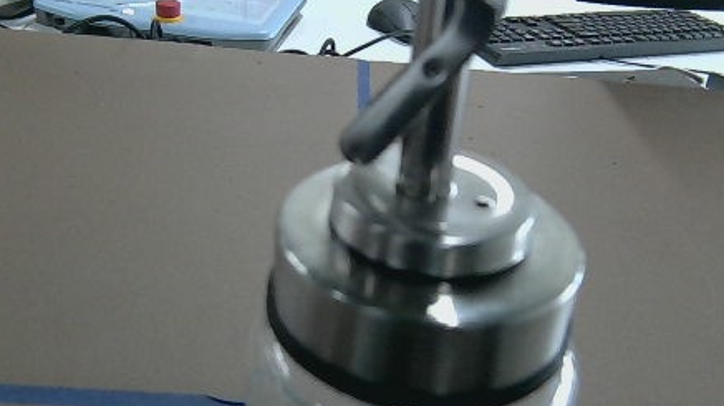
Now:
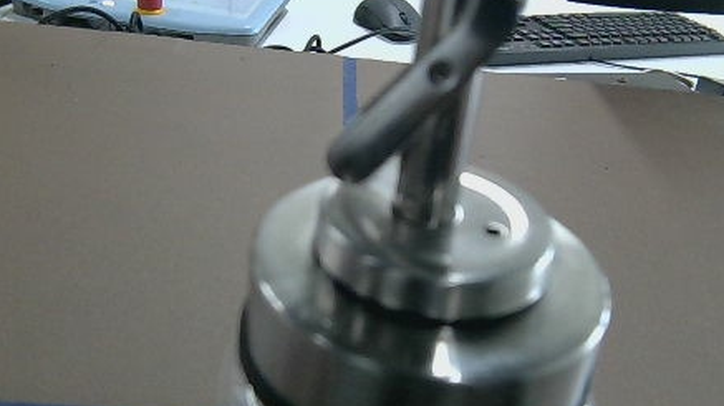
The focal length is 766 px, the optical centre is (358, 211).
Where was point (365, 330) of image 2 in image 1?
[375, 286]
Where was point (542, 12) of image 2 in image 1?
[553, 12]
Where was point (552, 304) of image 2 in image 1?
[533, 264]
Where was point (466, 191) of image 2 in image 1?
[458, 171]
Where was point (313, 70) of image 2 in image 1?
[328, 72]
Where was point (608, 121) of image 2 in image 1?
[617, 118]
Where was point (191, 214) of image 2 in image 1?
[213, 212]
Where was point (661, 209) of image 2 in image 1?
[668, 202]
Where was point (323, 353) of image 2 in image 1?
[341, 307]
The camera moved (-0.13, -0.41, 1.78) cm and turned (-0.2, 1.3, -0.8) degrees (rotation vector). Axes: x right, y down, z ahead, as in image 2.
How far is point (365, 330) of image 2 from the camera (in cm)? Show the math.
Same point in image 1: (375, 286)
Lens distortion: small
Without the rotation = (375, 286) rotated by (0.2, -1.3, 0.8) degrees = (357, 283)
Parallax in y = 283 - 330 = -47 px
Pixels from centre = 283 - 211 = 72 px
Depth = (focal length × move down - pixels from centre × move ahead) / parallax = (766 × (-0.41) - 72 × 1.78) / (-47) = (-314.06 - 128.16) / (-47) = -442.22 / (-47) = 9.4 cm
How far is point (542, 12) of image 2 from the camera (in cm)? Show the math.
Same point in image 1: (553, 12)
Lens distortion: small
Without the rotation = (553, 12) rotated by (0.2, -1.3, 0.8) degrees = (538, 13)
Parallax in x = 538 - 542 = -4 px, too small to triangulate
Estimated depth ≈ 114.3 cm
